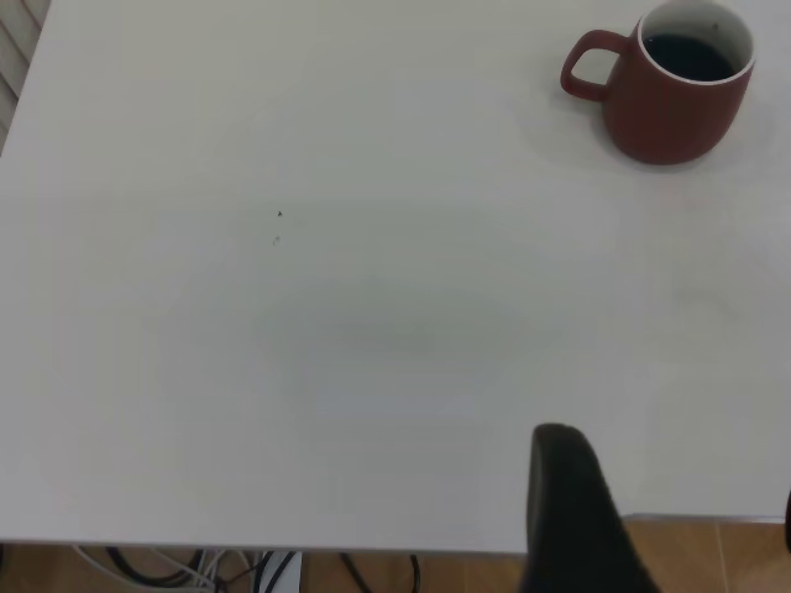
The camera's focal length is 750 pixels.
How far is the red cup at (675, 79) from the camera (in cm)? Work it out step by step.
True span ≈ 9.6 cm
Endpoints: (632, 32), (724, 132)
Apparent span = √((724 − 632)² + (132 − 32)²) = 136 px
Depth = focal length × true span ÷ apparent span = 750 × 9.6 ÷ 136 = 52.9 cm
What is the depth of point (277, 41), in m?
0.60
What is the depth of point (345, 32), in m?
0.60
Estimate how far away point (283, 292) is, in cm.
50.9
